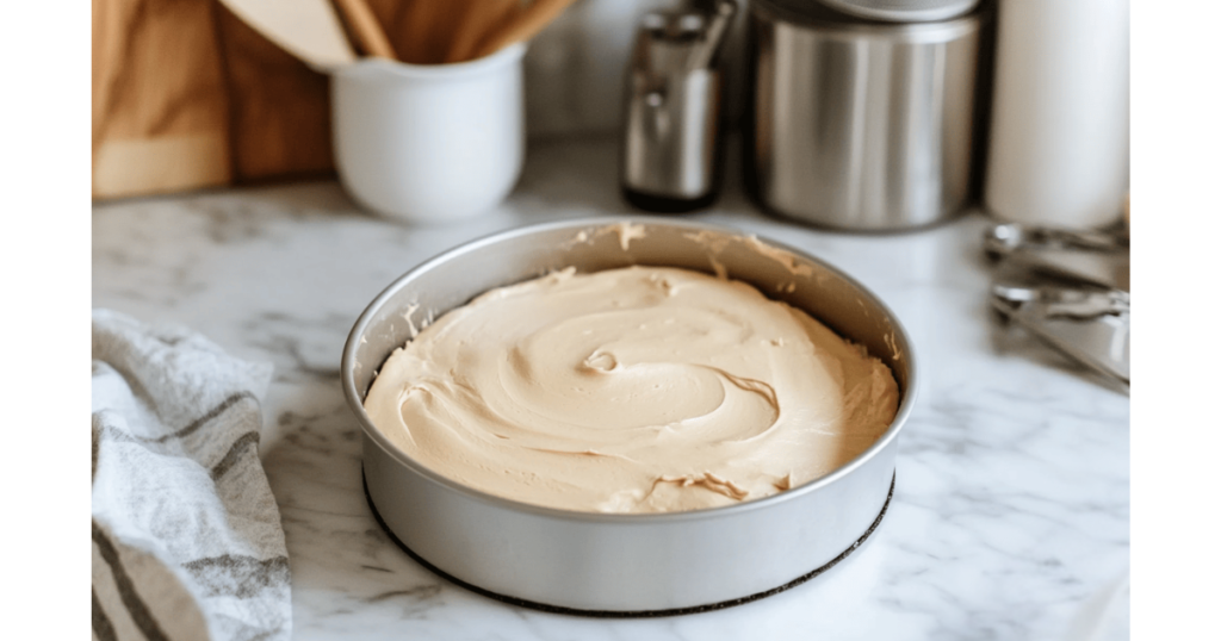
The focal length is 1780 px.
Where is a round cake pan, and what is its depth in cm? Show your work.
Position in the image: (625, 541)
Endpoints: (366, 434), (894, 448)
Apparent span = sqrt((894 - 366)**2 + (448 - 434)**2) = 528 px
Physical span ~ 21.6 cm
Distance from the camera = focal length * physical span / apparent span = 1780 * 21.6 / 528 = 72.8 cm
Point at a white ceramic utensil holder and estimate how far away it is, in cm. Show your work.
Position in the image: (431, 135)
Endpoints: (336, 144), (524, 125)
Apparent span = sqrt((524 - 336)**2 + (144 - 125)**2) = 189 px
Physical span ~ 10.5 cm
Distance from the camera = focal length * physical span / apparent span = 1780 * 10.5 / 189 = 98.9 cm
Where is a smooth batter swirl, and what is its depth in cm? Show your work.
Position in the image: (632, 392)
Endpoints: (369, 392), (897, 396)
Apparent span = sqrt((897 - 369)**2 + (396 - 392)**2) = 528 px
Physical span ~ 24.0 cm
Distance from the camera = focal length * physical span / apparent span = 1780 * 24.0 / 528 = 80.9 cm
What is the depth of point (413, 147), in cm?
98.0
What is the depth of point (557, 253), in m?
0.913
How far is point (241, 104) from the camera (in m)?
1.039
